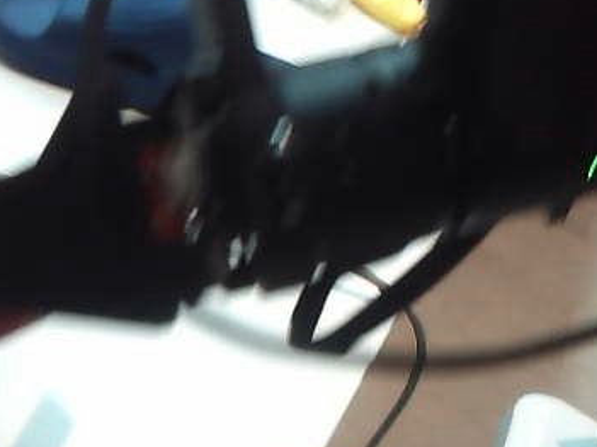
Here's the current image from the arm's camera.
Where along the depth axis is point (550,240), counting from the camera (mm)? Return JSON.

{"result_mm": 2122}

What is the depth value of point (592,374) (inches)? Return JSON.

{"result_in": 69.0}

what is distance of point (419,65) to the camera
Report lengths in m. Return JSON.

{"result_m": 0.204}

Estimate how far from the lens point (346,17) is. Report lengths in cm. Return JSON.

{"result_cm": 81.8}

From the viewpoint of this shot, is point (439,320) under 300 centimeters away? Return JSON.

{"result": true}

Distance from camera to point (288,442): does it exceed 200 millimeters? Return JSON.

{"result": true}

